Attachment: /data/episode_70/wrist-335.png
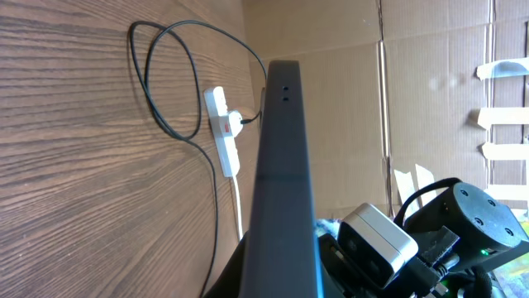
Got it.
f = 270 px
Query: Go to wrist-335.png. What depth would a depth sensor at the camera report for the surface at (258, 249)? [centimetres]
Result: Around 6.0 centimeters
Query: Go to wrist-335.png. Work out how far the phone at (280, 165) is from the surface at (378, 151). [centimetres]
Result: Around 92.7 centimeters
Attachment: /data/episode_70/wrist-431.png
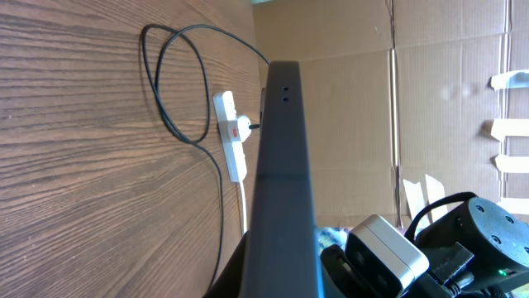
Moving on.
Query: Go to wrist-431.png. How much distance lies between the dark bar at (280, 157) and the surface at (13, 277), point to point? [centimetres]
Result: Around 24.8 centimeters
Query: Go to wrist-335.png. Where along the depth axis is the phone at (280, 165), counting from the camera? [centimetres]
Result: Around 7.8 centimeters
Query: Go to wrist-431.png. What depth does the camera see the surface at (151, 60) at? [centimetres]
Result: Around 37.6 centimeters
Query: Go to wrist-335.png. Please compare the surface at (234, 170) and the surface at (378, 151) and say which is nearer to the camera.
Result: The surface at (234, 170)
